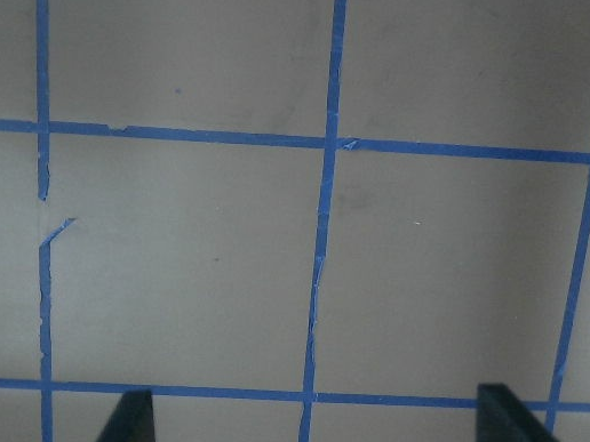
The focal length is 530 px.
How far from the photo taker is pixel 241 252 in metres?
0.469

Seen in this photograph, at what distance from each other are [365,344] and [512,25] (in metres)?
0.303

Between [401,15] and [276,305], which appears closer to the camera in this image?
[401,15]

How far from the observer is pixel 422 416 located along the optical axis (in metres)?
0.515

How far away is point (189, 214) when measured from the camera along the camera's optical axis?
458 mm

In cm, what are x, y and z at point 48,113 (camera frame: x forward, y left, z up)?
(43.2, 20.5, 9.0)

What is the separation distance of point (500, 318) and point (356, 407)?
15.7 centimetres

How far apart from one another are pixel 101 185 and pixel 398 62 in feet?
0.891

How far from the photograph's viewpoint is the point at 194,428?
0.502 meters

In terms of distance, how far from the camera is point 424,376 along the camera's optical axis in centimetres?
50.6

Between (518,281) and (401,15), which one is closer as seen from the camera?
(401,15)

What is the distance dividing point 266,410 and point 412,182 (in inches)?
9.87

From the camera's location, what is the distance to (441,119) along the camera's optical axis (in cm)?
45.6

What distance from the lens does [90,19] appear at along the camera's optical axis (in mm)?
419

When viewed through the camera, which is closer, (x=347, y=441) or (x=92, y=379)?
(x=92, y=379)

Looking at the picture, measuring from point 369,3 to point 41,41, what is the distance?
269mm

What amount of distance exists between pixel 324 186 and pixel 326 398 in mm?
201

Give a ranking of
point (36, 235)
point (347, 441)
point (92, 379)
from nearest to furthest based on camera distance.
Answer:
point (36, 235) < point (92, 379) < point (347, 441)

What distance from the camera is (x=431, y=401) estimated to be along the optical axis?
1.680ft

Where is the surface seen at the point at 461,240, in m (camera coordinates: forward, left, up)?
(0.480, -0.148, -0.017)

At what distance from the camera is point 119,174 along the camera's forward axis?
1.466 feet

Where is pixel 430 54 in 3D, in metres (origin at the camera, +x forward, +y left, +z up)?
(0.443, -0.112, 0.139)

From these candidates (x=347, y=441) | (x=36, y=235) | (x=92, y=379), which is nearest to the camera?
(x=36, y=235)
